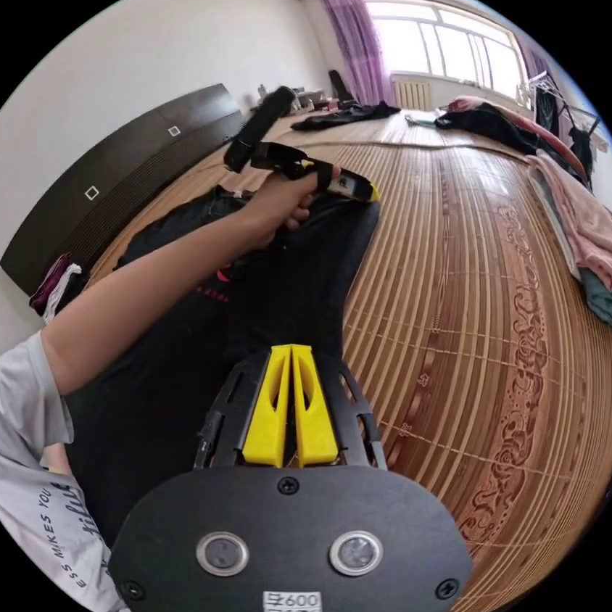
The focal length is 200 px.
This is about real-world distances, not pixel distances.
line length pixel (224, 339) to pixel (392, 288):
23.1 cm
depth margin pixel (310, 257) over pixel (392, 288):
5.1 cm
depth of pixel (403, 312):
22.4 cm
measured depth of pixel (325, 322):
24.2 cm
